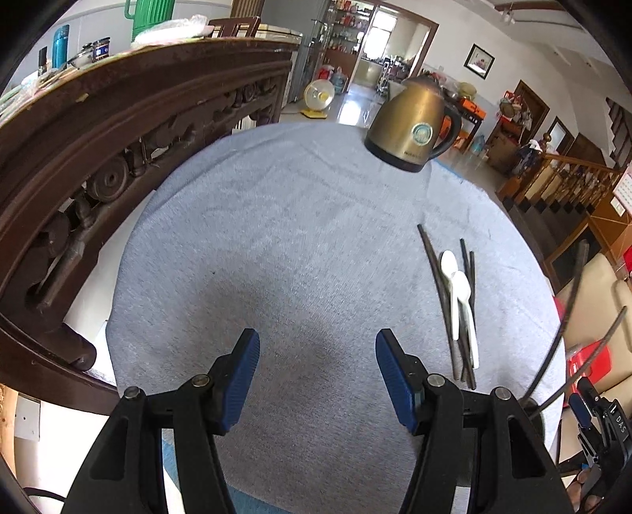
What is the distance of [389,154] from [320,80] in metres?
2.162

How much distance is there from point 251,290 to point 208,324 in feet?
0.181

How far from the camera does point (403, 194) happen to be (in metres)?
0.419

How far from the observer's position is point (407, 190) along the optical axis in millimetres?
432

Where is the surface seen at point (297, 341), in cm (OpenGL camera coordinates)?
(-1.6, -6.4, -21.5)

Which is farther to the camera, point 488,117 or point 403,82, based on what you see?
point 488,117

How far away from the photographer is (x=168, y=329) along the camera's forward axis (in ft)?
0.611

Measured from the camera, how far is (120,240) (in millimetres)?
244

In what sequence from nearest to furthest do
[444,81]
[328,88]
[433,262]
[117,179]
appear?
[117,179], [433,262], [328,88], [444,81]

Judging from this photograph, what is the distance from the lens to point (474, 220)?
1.485ft

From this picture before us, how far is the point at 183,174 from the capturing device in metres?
0.309

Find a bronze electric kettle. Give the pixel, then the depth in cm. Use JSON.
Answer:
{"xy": [414, 126], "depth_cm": 41.0}

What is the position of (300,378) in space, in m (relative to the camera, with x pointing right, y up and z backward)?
(-0.012, -0.093, -0.195)

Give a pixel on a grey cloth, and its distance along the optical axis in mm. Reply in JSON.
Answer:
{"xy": [276, 237], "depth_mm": 280}

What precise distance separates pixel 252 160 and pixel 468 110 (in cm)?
398.3

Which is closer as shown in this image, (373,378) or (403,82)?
(373,378)

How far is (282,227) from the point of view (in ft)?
0.959

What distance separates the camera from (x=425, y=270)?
313 mm

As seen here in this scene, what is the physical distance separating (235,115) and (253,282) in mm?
430

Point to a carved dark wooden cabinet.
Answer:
(99, 150)
